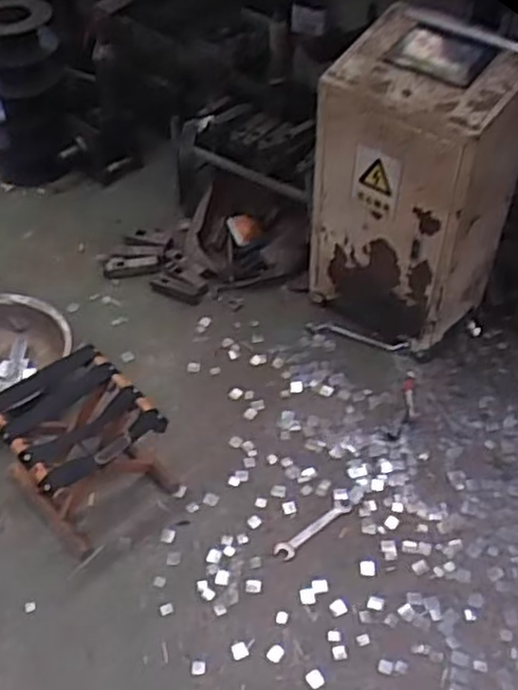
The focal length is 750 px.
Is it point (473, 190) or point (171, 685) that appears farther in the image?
point (473, 190)

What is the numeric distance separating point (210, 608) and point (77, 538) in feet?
1.090

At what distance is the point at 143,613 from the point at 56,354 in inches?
30.03

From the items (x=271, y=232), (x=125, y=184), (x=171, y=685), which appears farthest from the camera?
(x=125, y=184)

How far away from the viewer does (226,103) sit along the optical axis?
2.274 metres

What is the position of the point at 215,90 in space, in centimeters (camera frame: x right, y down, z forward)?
(-12.8, -75.1, 228.5)

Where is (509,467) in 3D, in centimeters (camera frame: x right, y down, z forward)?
(57.5, 28.2, 170.1)

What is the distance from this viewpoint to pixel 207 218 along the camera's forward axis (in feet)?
7.296

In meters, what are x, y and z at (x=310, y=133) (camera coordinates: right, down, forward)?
(0.143, -0.583, 2.125)

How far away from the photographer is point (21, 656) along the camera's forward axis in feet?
4.643

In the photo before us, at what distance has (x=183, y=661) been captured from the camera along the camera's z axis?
1413 mm

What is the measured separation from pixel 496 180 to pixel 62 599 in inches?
51.78

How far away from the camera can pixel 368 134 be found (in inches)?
63.83

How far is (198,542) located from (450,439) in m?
0.643

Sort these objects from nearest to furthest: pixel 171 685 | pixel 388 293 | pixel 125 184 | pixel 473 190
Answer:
pixel 171 685, pixel 473 190, pixel 388 293, pixel 125 184

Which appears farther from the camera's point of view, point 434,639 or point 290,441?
point 290,441

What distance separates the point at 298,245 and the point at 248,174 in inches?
10.71

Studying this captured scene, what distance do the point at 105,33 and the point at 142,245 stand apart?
33.38 inches

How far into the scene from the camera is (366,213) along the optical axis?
176.7 centimetres

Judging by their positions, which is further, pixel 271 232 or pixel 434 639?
pixel 271 232

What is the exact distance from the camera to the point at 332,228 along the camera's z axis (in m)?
1.852

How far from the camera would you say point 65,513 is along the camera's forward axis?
1.649m

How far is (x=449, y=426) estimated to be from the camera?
1.793 metres
